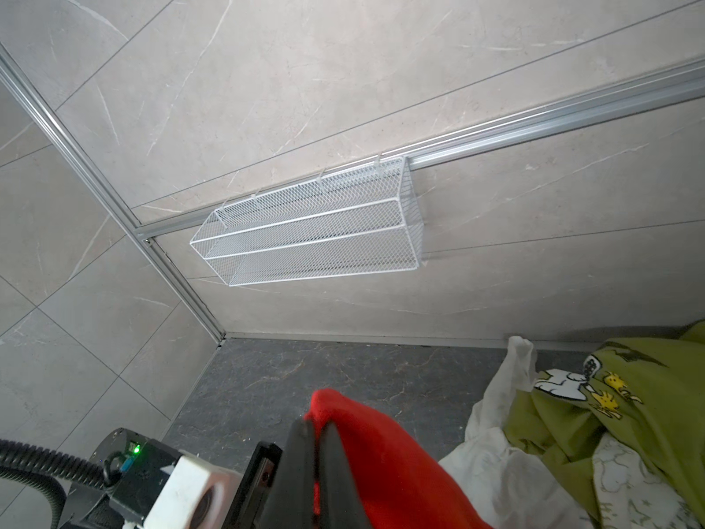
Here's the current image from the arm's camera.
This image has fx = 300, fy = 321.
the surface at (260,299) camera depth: 846 mm.
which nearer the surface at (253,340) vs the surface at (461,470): The surface at (461,470).
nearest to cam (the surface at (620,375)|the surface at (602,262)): The surface at (620,375).
